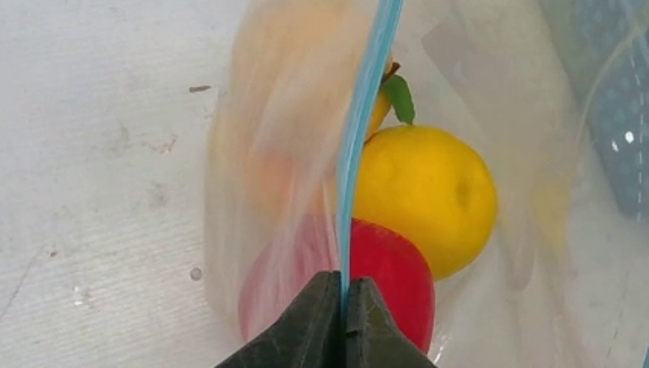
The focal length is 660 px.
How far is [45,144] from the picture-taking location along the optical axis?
0.379m

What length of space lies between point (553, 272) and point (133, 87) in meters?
0.276

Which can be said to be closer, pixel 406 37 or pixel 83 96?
pixel 83 96

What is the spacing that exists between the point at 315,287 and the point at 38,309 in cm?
27.5

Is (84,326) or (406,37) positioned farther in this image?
(406,37)

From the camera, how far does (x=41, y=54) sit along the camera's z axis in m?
0.392

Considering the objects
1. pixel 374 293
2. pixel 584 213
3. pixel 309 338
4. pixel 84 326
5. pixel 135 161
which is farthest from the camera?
pixel 584 213

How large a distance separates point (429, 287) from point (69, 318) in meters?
0.207

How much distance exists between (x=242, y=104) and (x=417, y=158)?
0.142 metres

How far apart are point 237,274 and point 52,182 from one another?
0.114 meters

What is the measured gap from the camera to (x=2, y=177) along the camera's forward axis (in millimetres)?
371

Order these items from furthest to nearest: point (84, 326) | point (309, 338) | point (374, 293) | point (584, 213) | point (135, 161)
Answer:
point (584, 213)
point (135, 161)
point (84, 326)
point (374, 293)
point (309, 338)

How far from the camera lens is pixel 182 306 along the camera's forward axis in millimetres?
368

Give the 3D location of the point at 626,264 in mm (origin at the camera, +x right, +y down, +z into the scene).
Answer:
(193, 52, 408)

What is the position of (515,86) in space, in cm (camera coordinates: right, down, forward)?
(12.5, -6.3, 42.6)

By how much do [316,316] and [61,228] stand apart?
0.293m

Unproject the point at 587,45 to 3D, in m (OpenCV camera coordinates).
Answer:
(0.176, -0.093, 0.433)

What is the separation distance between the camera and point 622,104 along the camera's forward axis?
425 mm

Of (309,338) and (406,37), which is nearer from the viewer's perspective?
(309,338)

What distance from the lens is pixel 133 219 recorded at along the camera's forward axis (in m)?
0.376

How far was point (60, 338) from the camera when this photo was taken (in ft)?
1.165

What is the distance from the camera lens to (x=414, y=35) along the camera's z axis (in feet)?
1.390

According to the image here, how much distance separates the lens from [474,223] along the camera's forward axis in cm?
27.5
